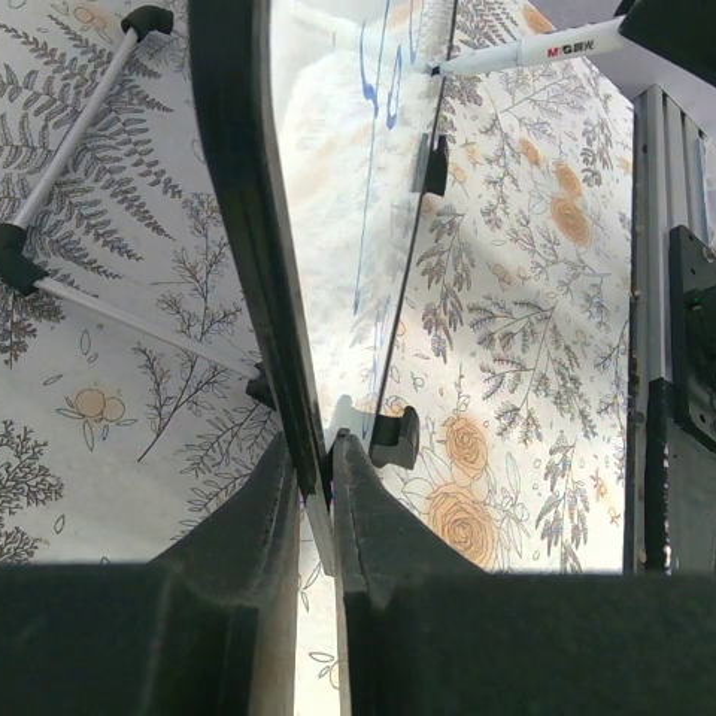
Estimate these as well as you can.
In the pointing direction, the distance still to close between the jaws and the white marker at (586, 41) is 15 cm.
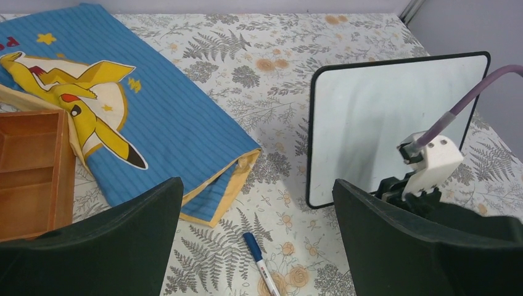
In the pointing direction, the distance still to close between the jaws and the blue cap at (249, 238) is 6 cm.
